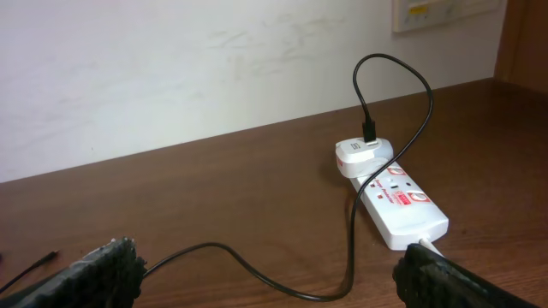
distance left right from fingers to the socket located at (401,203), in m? right 0.142 m
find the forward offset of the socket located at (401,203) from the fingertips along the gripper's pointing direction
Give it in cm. 18.5 cm
